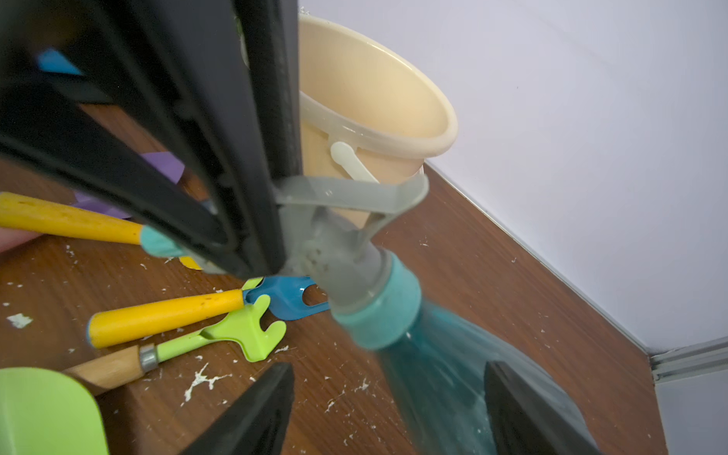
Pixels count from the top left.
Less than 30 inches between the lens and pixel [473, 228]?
Yes

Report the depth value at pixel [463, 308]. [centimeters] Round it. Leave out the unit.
39

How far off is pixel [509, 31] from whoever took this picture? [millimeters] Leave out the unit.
418

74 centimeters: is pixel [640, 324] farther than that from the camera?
No

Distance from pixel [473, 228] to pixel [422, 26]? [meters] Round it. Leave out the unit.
0.38

